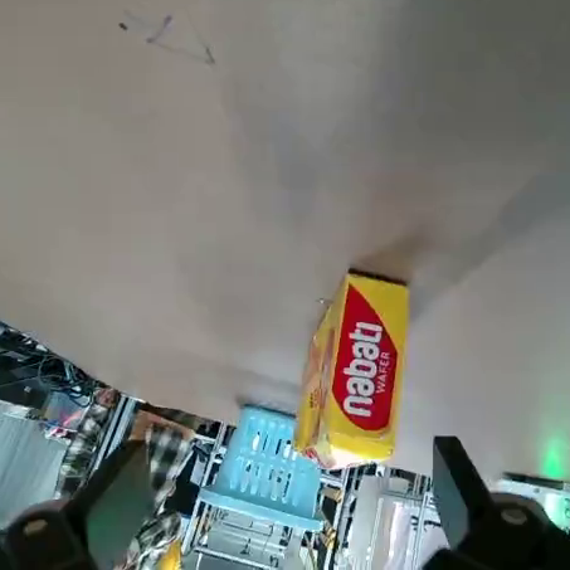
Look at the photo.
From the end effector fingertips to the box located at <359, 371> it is 10 centimetres.
